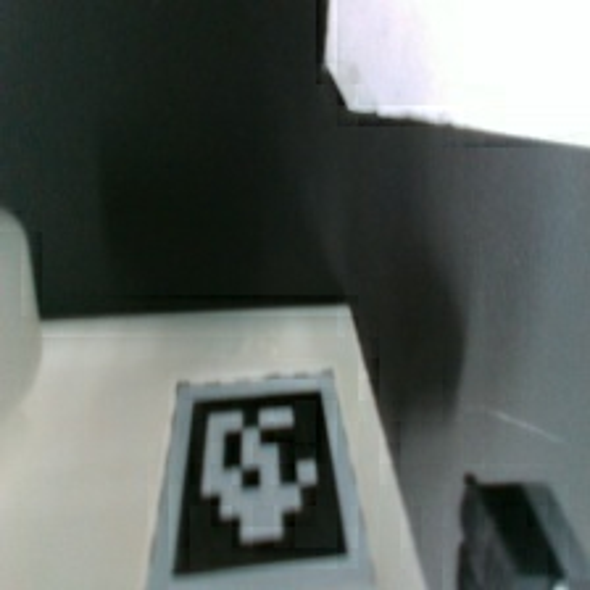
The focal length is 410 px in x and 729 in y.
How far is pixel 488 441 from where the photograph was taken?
3.70 inches

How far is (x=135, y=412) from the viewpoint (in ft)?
0.208

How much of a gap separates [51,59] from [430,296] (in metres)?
0.070

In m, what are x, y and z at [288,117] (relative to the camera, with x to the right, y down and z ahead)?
(-0.002, -0.017, 0.071)

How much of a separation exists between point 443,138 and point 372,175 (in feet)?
0.043

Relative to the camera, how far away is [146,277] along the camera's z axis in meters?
0.075

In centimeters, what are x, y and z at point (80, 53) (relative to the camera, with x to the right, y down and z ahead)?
(-3.4, -2.1, 6.5)

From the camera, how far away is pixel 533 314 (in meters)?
0.087

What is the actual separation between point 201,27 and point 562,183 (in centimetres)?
6.8

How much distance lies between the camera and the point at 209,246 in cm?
7.5

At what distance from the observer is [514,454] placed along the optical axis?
0.096 metres

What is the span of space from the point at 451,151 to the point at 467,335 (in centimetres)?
2.4

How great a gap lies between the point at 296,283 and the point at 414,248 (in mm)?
23

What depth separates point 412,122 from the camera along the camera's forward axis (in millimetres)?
73

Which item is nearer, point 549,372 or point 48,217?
point 48,217

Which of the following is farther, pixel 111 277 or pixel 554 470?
pixel 554 470

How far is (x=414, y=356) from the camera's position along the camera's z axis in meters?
0.086

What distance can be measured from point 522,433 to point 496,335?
18 mm

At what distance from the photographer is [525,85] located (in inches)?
2.84

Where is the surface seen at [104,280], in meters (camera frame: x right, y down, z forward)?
(-0.035, -0.001, 0.075)

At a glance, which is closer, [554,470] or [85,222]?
[85,222]
